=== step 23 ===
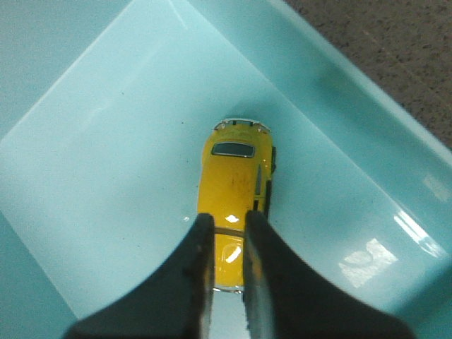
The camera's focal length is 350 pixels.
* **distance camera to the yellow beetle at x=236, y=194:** 19.5 centimetres.
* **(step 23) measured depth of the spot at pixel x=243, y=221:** 19.2 centimetres.
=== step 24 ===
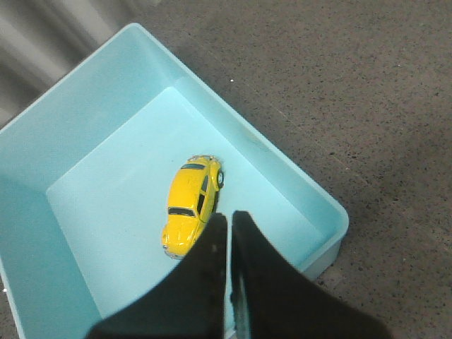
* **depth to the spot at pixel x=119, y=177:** 42.2 centimetres.
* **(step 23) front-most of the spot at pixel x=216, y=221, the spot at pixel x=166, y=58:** The spot at pixel x=216, y=221.
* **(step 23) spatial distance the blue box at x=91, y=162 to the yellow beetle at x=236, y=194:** 12.7 centimetres.
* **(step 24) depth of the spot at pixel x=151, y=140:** 43.1 centimetres.
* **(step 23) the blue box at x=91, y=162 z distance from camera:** 26.2 centimetres.
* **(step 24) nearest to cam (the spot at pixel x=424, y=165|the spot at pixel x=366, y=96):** The spot at pixel x=424, y=165.
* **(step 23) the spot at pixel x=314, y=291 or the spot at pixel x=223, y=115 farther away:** The spot at pixel x=223, y=115.
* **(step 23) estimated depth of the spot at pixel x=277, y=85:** 23.8 centimetres.
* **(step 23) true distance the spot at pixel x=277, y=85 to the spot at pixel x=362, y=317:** 19.6 centimetres.
